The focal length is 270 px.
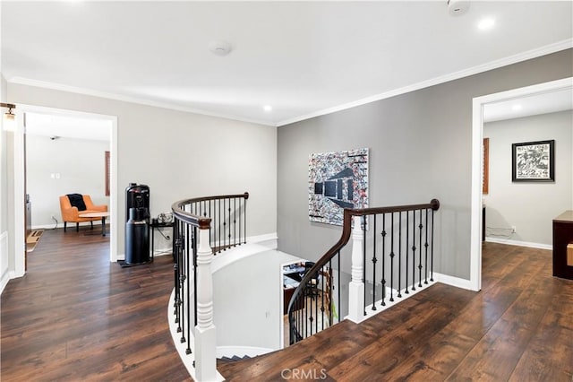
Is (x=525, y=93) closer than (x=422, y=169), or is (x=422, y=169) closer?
(x=525, y=93)

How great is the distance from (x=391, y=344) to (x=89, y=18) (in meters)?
3.56

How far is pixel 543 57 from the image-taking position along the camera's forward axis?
2.70 meters

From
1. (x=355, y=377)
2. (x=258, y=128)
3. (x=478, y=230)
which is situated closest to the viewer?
(x=355, y=377)

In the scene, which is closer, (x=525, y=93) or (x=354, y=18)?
(x=354, y=18)

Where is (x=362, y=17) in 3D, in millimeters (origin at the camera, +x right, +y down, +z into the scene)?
(618, -1415, 2176)

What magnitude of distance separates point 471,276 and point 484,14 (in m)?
2.69

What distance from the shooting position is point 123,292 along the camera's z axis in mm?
3025

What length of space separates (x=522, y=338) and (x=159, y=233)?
476 cm

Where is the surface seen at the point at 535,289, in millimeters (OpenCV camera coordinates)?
(2928, 1151, 3127)

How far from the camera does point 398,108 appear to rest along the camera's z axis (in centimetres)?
389

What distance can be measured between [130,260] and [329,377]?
3482 mm

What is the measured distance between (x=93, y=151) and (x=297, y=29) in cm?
830

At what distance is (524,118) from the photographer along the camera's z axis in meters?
5.36

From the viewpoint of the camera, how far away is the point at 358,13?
83.8 inches

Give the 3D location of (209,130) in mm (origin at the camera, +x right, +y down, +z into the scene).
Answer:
(-1478, -1153, 5082)

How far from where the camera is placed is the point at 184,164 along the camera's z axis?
4.81m

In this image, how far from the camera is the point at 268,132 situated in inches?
234

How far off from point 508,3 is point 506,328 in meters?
2.60

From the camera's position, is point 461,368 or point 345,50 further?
point 345,50

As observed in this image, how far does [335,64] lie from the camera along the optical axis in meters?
3.03

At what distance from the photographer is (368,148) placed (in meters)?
4.30

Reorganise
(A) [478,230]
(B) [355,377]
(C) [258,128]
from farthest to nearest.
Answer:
(C) [258,128], (A) [478,230], (B) [355,377]
